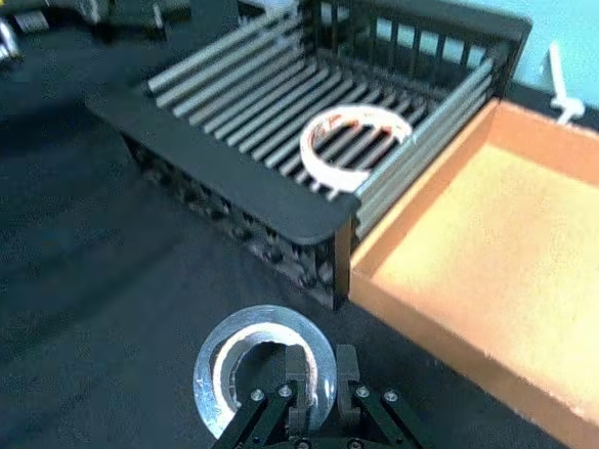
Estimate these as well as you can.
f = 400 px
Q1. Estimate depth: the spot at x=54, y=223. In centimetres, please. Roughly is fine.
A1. 33 centimeters

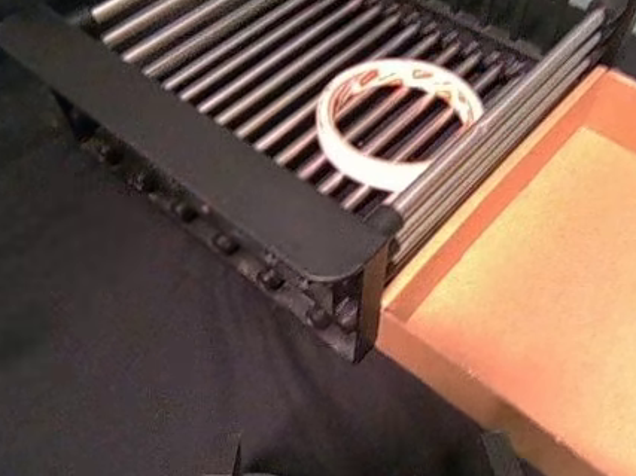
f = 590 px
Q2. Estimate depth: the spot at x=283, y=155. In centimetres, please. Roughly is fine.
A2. 32 centimeters

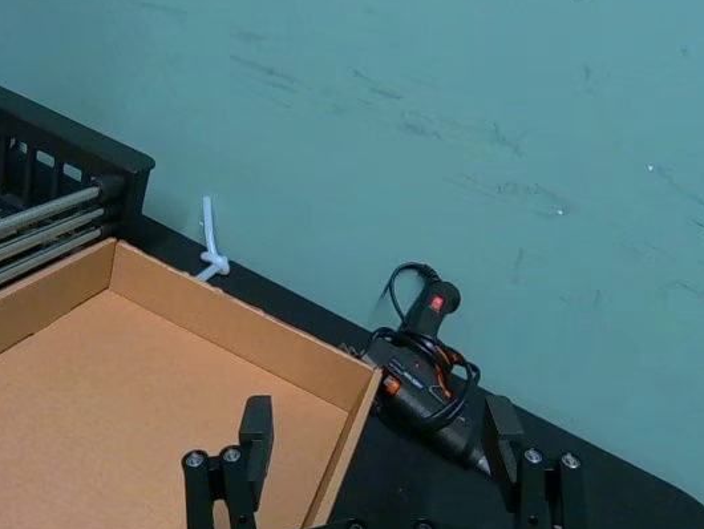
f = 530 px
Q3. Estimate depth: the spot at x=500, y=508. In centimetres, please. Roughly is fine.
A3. 32 centimeters

